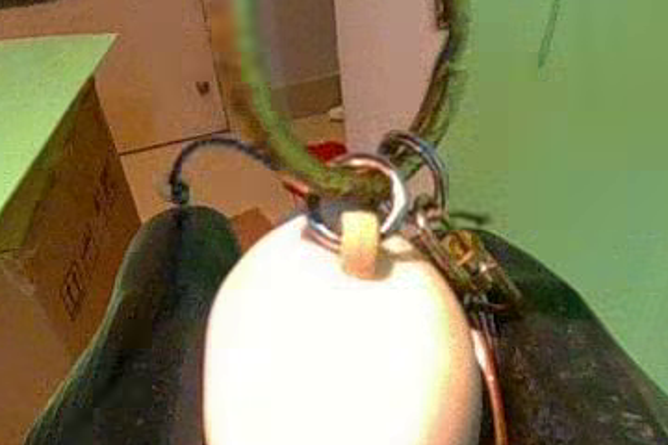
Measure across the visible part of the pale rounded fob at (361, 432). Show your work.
True size ≈ 2.4 cm
Opposite edges: (206, 432), (477, 432)
Apparent size = 477 - 206 = 271 px
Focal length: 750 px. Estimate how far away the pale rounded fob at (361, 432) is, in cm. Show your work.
Depth = focal length * true size / apparent size = 750 * 2.4 / 271 = 6.6 cm
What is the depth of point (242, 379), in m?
0.066
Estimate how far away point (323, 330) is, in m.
0.068
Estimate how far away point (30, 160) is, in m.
0.663
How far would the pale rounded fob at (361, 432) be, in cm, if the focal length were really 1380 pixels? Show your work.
Depth = focal length * true size / apparent size = 1380 * 2.4 / 271 = 12.2 cm
